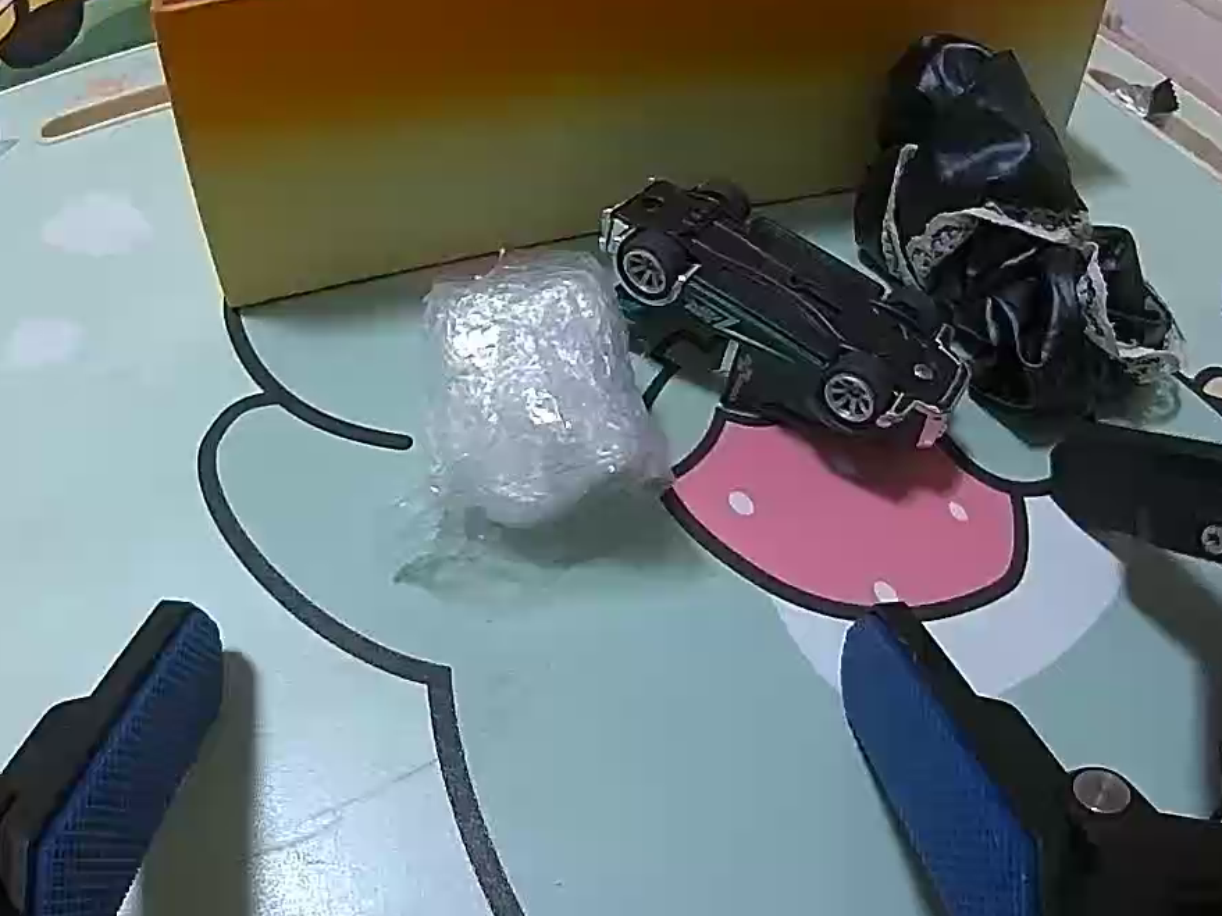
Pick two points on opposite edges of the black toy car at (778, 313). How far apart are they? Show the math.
Physical span ≈ 3.1 cm
Opposite edges: (727, 400), (817, 247)
Span in the image = √((817 − 727)² + (400 − 247)²) = 178 px
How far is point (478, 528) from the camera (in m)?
0.14
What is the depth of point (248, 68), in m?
0.13
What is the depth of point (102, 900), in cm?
7.0
